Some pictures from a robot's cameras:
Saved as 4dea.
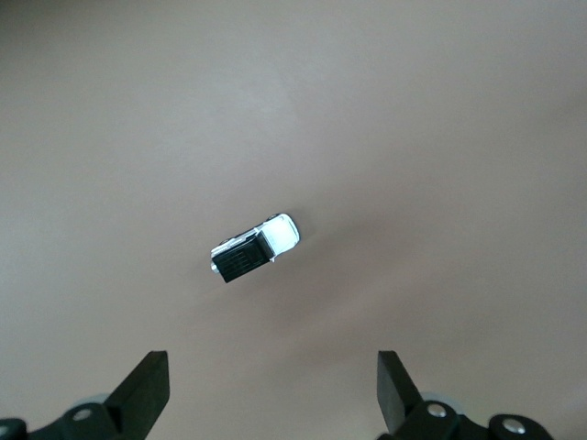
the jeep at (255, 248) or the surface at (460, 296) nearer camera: the jeep at (255, 248)
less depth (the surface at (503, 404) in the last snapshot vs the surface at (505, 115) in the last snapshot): the surface at (505, 115) in the last snapshot
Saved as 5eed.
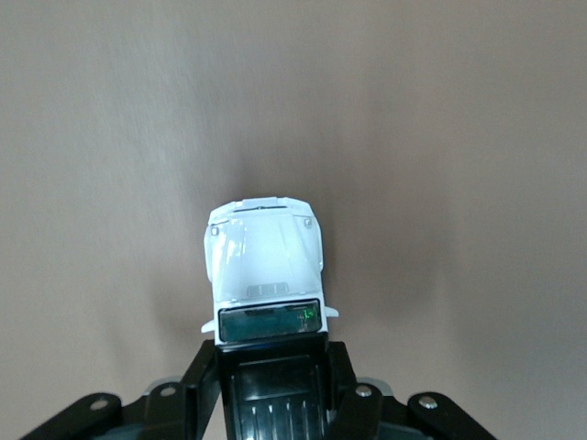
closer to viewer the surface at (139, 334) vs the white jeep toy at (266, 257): the white jeep toy at (266, 257)
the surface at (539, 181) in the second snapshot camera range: 18.5 centimeters
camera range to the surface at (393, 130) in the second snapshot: 17.3 centimeters
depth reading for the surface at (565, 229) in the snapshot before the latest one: 55.1 centimeters
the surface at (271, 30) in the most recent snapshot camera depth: 16.1 centimeters
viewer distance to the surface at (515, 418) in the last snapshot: 20.1 centimeters
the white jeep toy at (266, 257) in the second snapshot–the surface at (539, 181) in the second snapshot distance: 15.0 centimeters
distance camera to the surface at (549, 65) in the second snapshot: 17.8 centimeters
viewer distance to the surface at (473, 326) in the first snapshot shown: 57.8 centimeters
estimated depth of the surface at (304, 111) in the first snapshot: 49.8 centimeters
